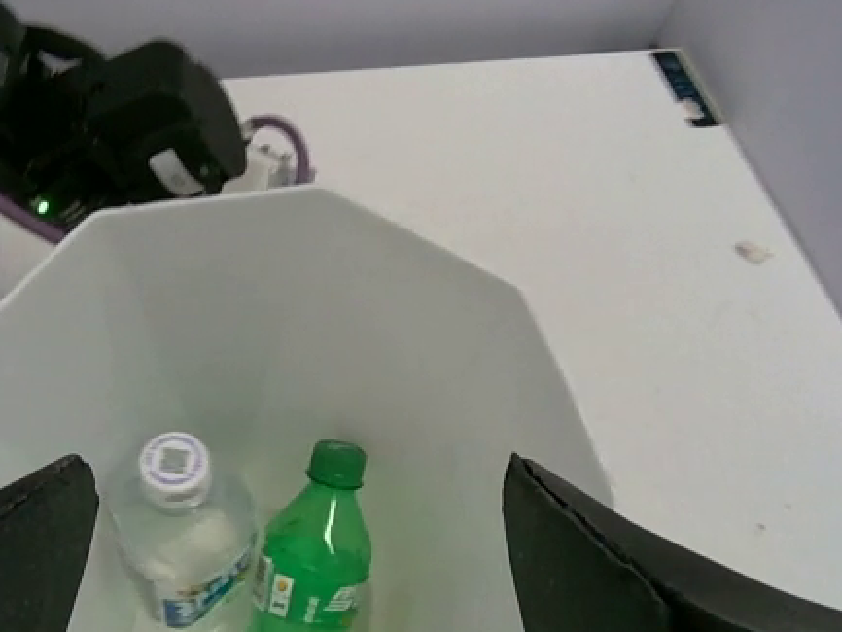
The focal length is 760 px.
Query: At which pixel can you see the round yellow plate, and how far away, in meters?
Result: I can't spot any round yellow plate.
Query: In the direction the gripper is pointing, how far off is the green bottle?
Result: The remaining forward travel before the fingers are even with the green bottle is 0.079 meters.
